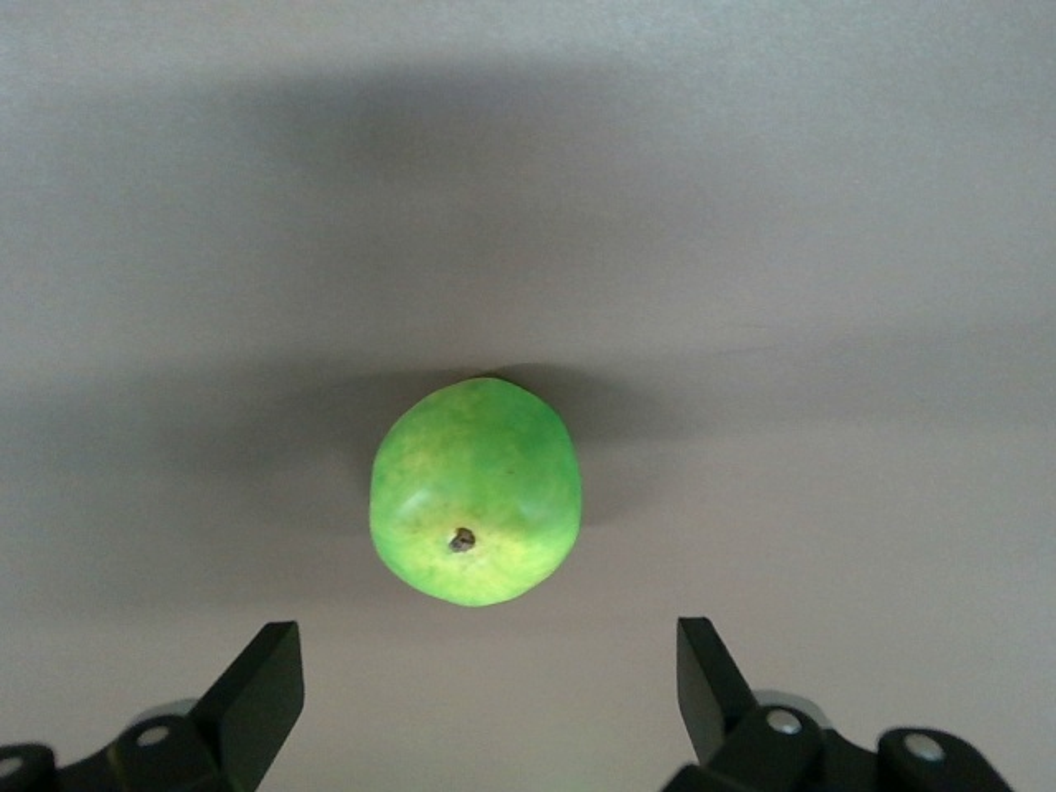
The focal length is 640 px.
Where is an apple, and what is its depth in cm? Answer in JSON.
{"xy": [476, 492], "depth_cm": 20.8}
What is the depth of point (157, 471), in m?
0.285
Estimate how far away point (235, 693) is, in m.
0.117
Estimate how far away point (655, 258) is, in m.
0.233
